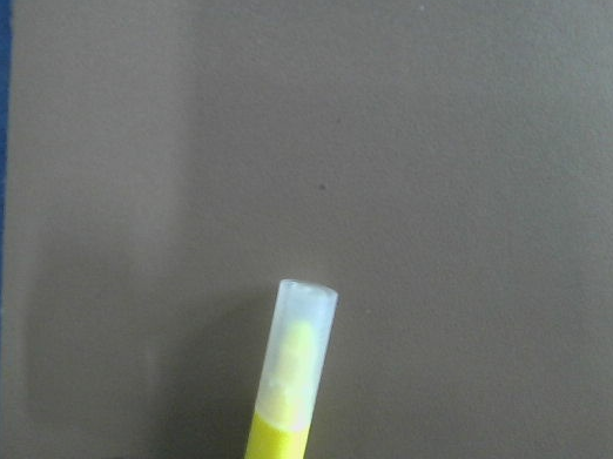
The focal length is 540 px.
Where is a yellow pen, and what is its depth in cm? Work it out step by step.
Pixel: (291, 383)
Edges: (262, 367), (320, 379)
Size in the image = √((320 − 262)² + (379 − 367)²) = 59 px
Physical size ≈ 1.6 cm
Distance from the camera = focal length × physical size ÷ size in the image = 540 × 1.6 ÷ 59 = 14.6 cm
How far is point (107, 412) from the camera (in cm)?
15.6
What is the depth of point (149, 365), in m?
0.155
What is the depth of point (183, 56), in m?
0.151
